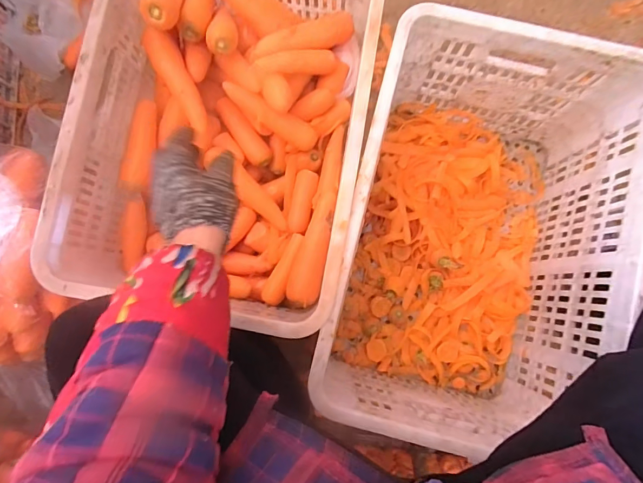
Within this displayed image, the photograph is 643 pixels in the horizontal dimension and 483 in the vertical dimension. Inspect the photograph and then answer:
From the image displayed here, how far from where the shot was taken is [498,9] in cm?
79.2

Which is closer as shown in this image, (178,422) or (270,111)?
(178,422)

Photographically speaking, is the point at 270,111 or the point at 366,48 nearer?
the point at 366,48

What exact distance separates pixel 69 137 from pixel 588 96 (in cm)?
72.6

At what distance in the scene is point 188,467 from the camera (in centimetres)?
25.0

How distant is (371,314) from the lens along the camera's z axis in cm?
70.7

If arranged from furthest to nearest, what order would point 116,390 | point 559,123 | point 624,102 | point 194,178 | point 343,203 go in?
point 559,123, point 624,102, point 343,203, point 194,178, point 116,390

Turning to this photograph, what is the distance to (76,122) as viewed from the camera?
490 mm

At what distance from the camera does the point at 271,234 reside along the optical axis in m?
0.62

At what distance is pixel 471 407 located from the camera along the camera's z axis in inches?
23.80

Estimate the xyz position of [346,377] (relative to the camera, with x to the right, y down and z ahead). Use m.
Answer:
(0.038, 0.204, 0.594)

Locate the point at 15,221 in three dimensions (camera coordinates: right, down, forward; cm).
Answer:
(-37.9, -2.4, 48.9)

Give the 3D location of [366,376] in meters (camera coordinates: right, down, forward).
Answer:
(0.072, 0.217, 0.635)

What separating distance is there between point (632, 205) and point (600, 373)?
0.23 meters

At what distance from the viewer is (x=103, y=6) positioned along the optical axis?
51.1 centimetres

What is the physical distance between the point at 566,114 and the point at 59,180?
0.75 metres

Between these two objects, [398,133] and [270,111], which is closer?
[270,111]

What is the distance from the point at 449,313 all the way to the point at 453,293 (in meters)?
0.04

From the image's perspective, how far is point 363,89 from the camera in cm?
48.2

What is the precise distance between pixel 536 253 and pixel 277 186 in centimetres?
46.6

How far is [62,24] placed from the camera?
0.78 meters

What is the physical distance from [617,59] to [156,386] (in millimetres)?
624

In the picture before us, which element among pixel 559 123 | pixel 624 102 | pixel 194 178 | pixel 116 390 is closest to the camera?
pixel 116 390
